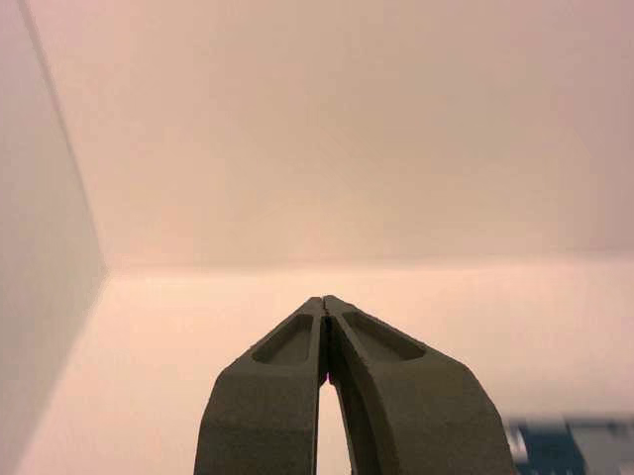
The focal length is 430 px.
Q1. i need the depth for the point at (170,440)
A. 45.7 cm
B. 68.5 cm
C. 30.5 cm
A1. A.

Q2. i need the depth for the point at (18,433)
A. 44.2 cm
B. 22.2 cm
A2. A.

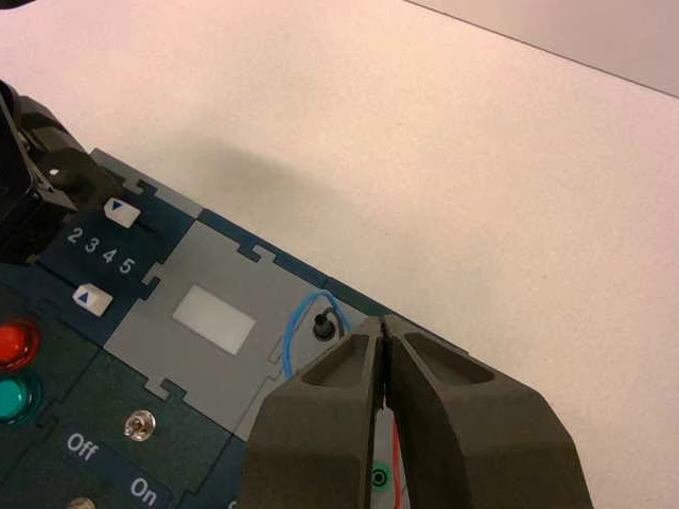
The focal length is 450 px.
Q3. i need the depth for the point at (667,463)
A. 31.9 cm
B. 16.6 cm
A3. A.

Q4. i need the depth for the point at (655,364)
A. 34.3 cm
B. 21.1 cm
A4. A.

